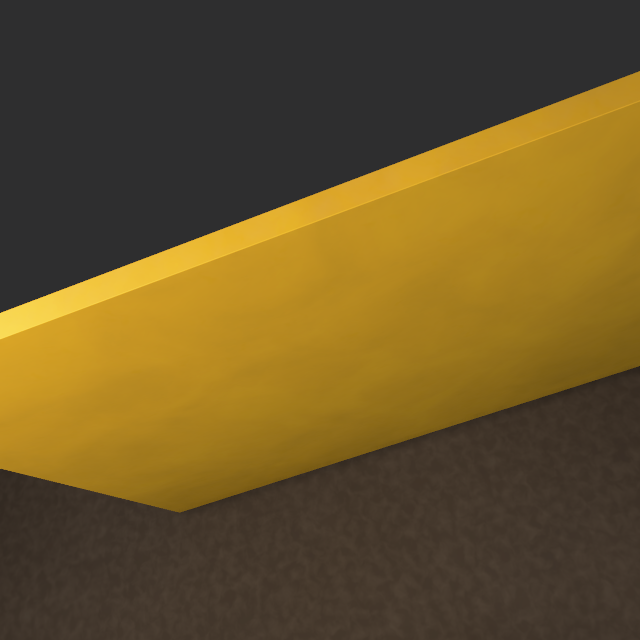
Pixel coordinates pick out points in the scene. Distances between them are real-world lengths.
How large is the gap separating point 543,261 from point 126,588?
2260 millimetres

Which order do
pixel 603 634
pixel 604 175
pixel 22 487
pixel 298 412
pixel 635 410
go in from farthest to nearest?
pixel 22 487, pixel 635 410, pixel 603 634, pixel 298 412, pixel 604 175

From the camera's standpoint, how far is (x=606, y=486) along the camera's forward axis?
2.299m

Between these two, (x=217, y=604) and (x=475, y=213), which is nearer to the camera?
(x=475, y=213)

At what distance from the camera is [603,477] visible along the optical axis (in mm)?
2314

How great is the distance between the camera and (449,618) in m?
2.255

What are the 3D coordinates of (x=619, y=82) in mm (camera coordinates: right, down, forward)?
(512, -406, 1016)

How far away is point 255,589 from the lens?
8.127 ft

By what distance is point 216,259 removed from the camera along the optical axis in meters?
1.087

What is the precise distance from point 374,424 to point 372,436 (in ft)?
0.511

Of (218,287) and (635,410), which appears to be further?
(635,410)

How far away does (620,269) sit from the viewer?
1.562m

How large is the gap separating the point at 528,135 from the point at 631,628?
75.65 inches

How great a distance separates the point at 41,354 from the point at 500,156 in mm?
973

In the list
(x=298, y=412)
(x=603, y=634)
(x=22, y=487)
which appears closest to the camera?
(x=298, y=412)

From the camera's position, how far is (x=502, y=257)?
1.347m

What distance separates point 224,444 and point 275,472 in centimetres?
54.6

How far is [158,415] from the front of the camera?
1.654 m

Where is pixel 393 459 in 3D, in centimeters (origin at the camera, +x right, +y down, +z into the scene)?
(31.5, 59.8, 254.7)

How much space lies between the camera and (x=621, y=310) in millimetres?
1829

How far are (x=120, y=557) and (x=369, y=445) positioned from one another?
125.0 cm

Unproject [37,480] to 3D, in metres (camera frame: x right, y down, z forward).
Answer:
(-1.402, 0.796, 2.950)

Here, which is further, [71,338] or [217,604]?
[217,604]
